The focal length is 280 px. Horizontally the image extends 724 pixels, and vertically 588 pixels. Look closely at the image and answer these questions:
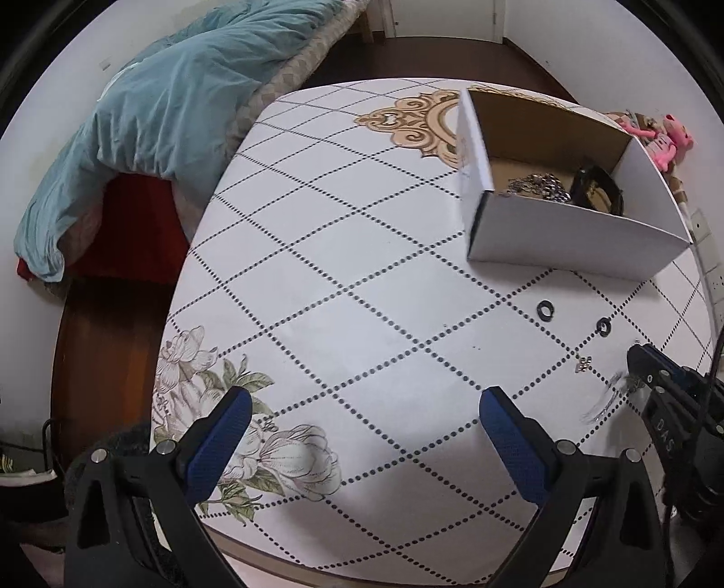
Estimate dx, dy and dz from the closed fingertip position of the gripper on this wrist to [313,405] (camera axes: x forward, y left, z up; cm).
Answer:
(3.1, 3.1, -2.6)

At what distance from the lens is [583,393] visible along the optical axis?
13.3cm

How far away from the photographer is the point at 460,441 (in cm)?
14.1

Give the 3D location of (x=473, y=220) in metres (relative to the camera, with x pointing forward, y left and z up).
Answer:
(0.140, -0.061, 0.048)

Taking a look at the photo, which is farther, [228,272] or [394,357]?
[228,272]

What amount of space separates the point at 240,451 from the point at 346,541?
9.2 centimetres

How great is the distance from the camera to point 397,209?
0.202 meters

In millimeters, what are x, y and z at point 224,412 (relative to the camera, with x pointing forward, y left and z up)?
(88, 52, -39)

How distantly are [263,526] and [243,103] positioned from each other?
0.479 metres

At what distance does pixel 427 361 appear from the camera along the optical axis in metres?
0.161

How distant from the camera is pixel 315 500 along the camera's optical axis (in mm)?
140

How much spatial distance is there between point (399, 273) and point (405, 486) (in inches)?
5.33

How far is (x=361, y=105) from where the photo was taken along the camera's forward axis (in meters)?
0.266

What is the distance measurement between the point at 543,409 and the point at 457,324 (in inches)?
3.12

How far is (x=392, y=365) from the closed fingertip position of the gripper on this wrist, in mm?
37

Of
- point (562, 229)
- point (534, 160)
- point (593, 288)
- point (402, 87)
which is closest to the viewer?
point (562, 229)

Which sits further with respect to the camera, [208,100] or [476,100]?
[208,100]

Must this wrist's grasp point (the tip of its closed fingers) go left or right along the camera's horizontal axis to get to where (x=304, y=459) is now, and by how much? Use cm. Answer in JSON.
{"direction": "left", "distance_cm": 3.7}

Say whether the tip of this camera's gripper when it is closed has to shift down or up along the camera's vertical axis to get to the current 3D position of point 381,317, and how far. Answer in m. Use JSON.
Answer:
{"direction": "up", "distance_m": 0.029}

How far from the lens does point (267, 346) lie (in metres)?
0.180

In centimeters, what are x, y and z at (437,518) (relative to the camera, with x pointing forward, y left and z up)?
(12.6, -4.3, -12.5)

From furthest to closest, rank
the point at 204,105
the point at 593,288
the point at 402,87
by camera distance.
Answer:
the point at 402,87 > the point at 204,105 > the point at 593,288

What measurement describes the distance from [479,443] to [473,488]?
1.15 inches

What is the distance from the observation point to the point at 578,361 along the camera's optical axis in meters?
0.141

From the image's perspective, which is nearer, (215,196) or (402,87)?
(215,196)

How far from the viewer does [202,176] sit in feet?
0.819

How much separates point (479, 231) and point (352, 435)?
139 mm
